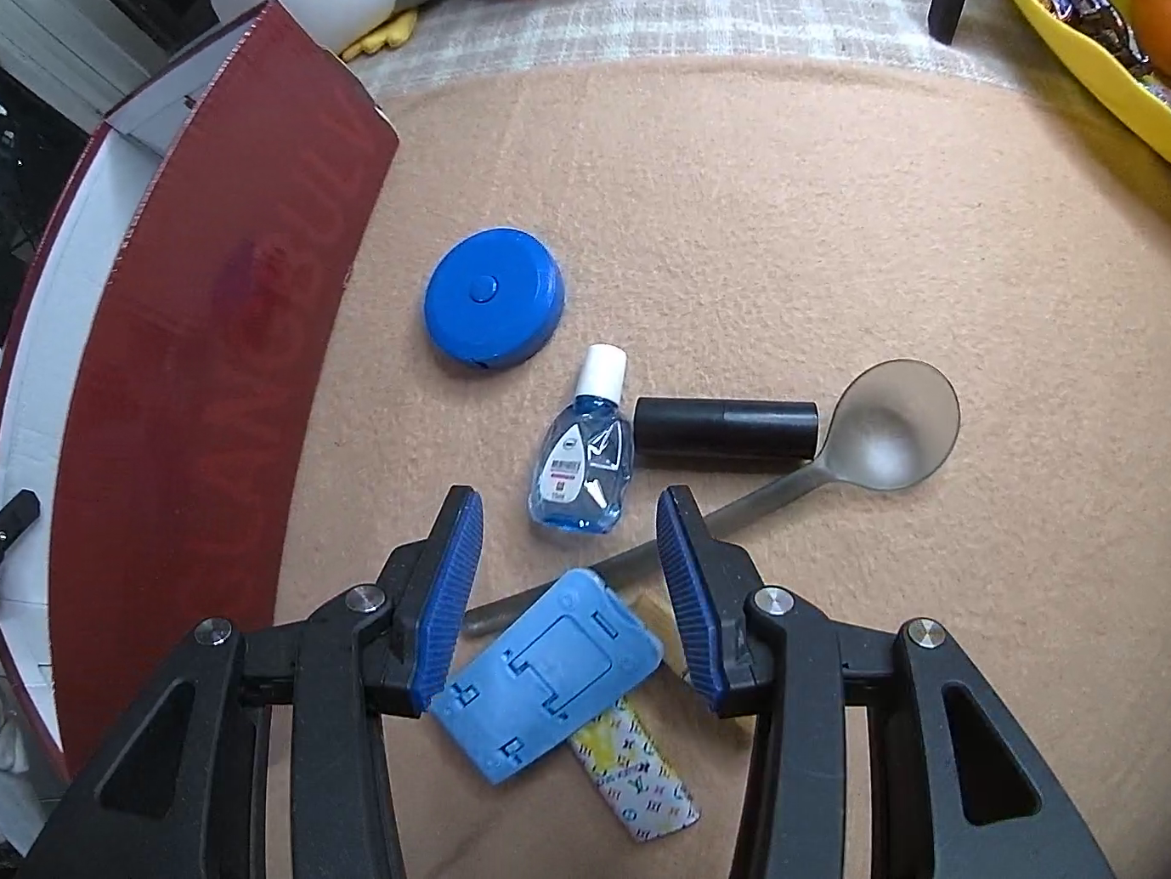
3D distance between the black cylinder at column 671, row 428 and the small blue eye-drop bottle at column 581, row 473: 2.8 cm
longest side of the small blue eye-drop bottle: 5.5 cm
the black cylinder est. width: 1.6 cm
